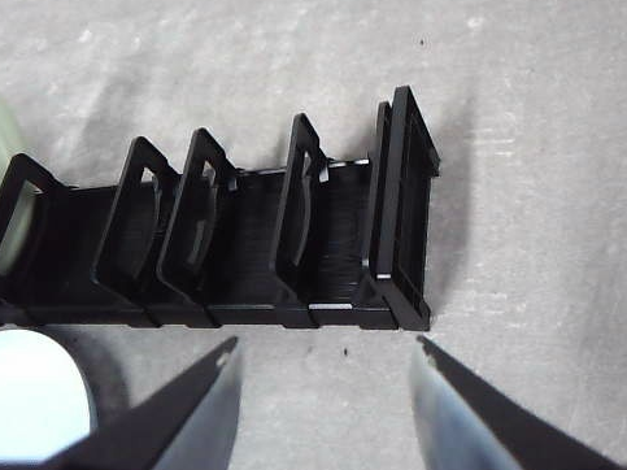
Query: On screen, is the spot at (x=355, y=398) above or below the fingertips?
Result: below
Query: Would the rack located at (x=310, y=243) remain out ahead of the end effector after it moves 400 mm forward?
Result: no
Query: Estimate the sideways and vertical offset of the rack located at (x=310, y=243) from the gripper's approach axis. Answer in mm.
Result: 11 mm left / 67 mm down
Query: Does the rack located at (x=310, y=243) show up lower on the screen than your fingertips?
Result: no
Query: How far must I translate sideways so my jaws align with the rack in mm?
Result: 11 mm left
